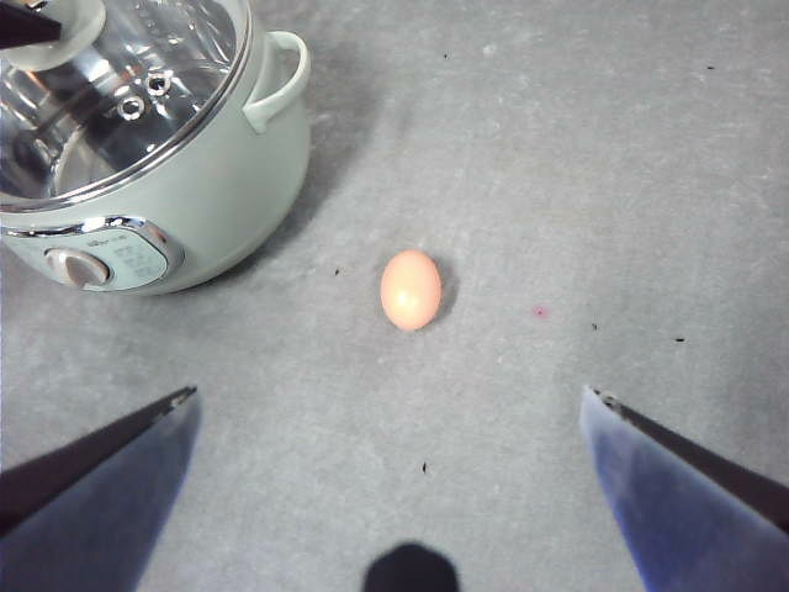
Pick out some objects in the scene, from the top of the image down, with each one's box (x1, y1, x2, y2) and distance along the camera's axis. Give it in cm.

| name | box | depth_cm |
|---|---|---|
| light green electric cooker | [0, 0, 309, 294] | 45.7 |
| brown egg | [380, 249, 441, 331] | 37.4 |

